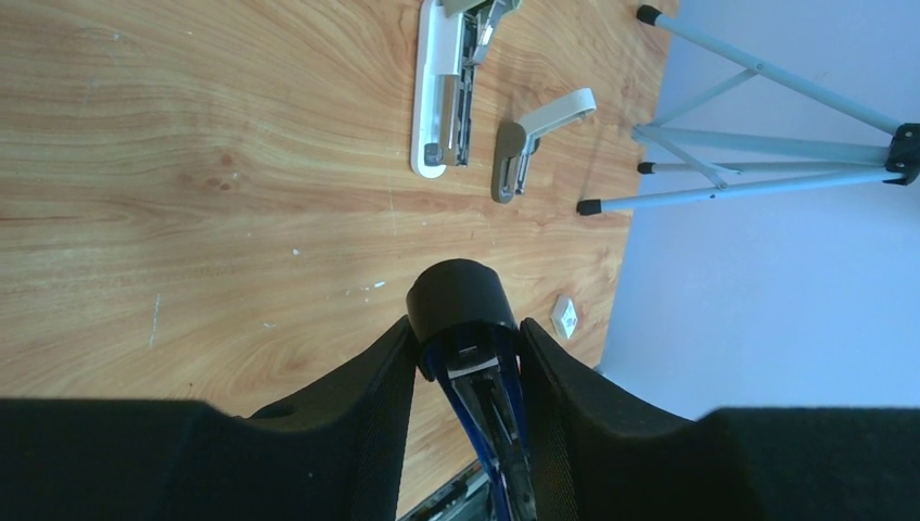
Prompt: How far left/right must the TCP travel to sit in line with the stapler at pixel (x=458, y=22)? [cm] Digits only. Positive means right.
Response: -0.9

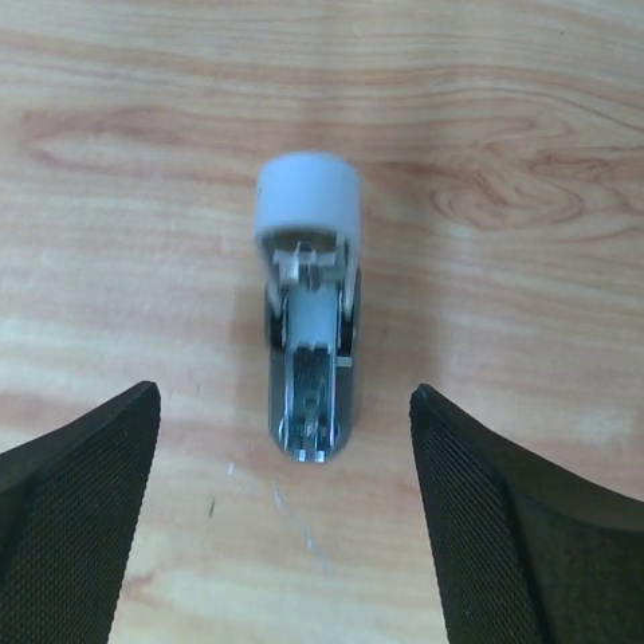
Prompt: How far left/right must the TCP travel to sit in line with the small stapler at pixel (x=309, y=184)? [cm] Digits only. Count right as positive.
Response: +0.6

